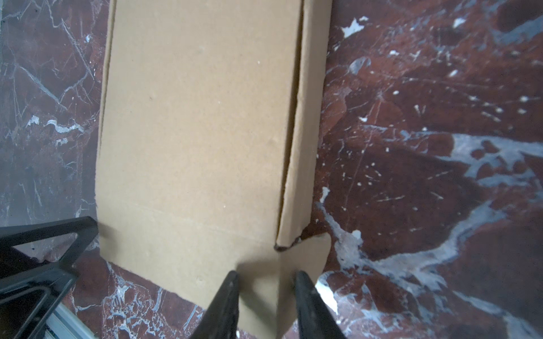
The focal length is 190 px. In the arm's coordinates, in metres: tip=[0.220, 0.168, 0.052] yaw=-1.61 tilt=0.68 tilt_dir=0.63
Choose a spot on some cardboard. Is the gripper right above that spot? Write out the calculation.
Cardboard: at (213, 68)
Spot straight below the gripper: (262, 280)
Offset right in the image ≈ -0.024 m
Offset up in the image ≈ 0.101 m
Image right, in the arm's axes = (cos(yaw), sin(yaw)) = (cos(-1.61), sin(-1.61)) = (-0.039, -0.999)
Image up, in the arm's axes = (-sin(yaw), cos(yaw)) = (0.999, -0.039)
Move = offset right × image right + offset up × image up = -0.024 × (-0.039, -0.999) + 0.101 × (0.999, -0.039) = (0.102, 0.020) m
Target = tip + move = (0.220, 0.168) + (0.102, 0.020) = (0.322, 0.188) m
Distance to move = √(0.102² + 0.020²) = 0.104 m
Lined up (within 0.02 m)? 0.104 ≥ 0.02, so no
